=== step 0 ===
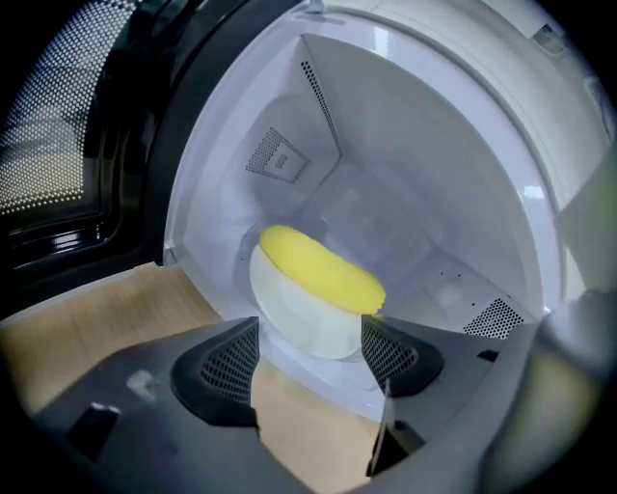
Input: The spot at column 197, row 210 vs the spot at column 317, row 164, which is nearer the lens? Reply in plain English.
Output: Of the spot at column 197, row 210 and the spot at column 317, row 164, the camera is closer to the spot at column 197, row 210.
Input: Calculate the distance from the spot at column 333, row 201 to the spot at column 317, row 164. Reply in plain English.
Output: The vector from the spot at column 333, row 201 to the spot at column 317, row 164 has a length of 81 mm.
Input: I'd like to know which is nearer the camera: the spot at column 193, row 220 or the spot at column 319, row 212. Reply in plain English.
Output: Measured from the camera, the closer of the spot at column 193, row 220 and the spot at column 319, row 212 is the spot at column 193, row 220.
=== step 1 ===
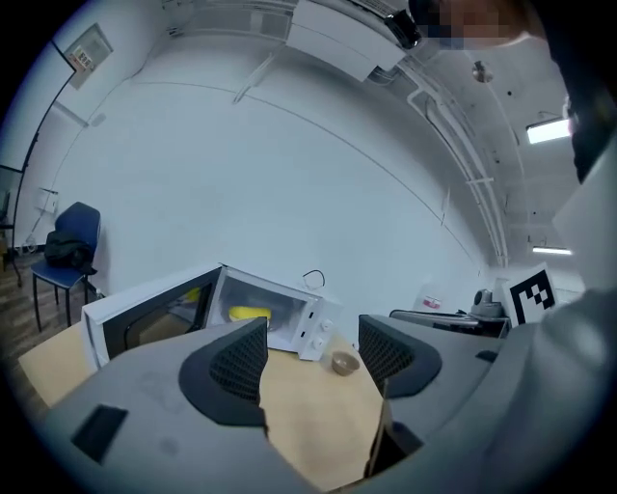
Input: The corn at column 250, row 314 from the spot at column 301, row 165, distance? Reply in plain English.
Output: The Euclidean distance from the corn at column 250, row 314 to the spot at column 301, row 165 measures 946 mm.
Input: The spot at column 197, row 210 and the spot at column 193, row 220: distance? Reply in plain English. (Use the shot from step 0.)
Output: As the crow flies, the spot at column 197, row 210 to the spot at column 193, row 220 is 9 mm.
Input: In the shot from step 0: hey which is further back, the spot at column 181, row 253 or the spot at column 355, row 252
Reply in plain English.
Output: Depth comparison of the spot at column 181, row 253 and the spot at column 355, row 252: the farther is the spot at column 355, row 252.
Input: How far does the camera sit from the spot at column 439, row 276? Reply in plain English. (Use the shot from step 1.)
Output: Looking through the camera, the spot at column 439, row 276 is about 1538 mm away.
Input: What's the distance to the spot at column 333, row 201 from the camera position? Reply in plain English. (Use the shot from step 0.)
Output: The depth of the spot at column 333, row 201 is 288 mm.
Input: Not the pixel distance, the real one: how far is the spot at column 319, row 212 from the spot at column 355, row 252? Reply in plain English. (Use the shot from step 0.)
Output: A straight line from the spot at column 319, row 212 to the spot at column 355, row 252 would be 111 mm long.
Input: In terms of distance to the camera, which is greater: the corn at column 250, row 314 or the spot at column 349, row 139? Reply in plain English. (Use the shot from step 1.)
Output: Of the corn at column 250, row 314 and the spot at column 349, row 139, the camera is farther from the spot at column 349, row 139.
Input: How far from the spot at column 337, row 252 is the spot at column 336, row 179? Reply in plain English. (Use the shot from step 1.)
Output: A string stretched from the spot at column 336, row 179 to the spot at column 337, row 252 would measure 540 mm.
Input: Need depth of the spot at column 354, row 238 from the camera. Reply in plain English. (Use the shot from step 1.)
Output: The spot at column 354, row 238 lies at roughly 1084 mm from the camera.
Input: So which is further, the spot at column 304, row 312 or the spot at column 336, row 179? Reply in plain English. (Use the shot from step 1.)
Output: In terms of distance to the camera, between the spot at column 304, row 312 and the spot at column 336, row 179 the larger belongs to the spot at column 336, row 179.
